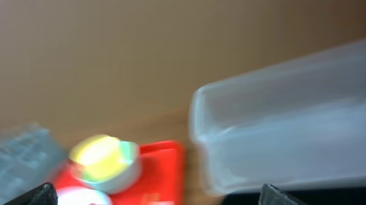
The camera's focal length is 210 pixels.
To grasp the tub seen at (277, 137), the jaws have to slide right.
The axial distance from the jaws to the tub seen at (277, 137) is 24.3 centimetres.
